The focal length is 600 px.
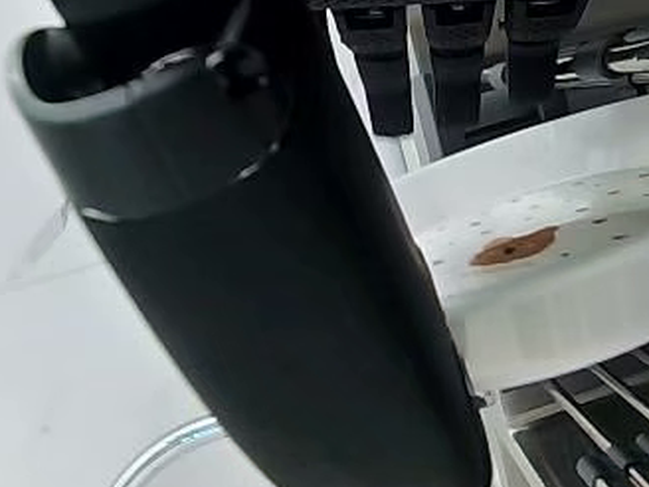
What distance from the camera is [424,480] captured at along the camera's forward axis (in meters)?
0.076

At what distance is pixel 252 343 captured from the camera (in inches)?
2.59

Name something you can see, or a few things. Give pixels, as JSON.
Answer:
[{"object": "plate", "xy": [620, 240]}]

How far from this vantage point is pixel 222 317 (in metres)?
0.064

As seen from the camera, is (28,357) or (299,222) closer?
(299,222)

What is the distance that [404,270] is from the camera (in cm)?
6.8

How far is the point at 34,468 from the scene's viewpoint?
526 mm

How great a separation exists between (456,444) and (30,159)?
491 millimetres

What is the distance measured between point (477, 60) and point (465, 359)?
109 mm

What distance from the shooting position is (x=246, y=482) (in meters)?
0.537

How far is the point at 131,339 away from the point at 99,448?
91 mm

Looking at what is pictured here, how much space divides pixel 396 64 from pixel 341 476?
0.115m

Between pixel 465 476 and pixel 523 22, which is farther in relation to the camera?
pixel 523 22

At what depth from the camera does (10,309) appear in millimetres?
508

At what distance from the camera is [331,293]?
64 mm

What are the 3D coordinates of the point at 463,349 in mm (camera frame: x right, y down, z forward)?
(20, 15, 86)

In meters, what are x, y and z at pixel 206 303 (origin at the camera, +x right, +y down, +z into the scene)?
(-0.012, 0.006, 0.063)

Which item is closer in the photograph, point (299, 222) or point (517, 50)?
point (299, 222)
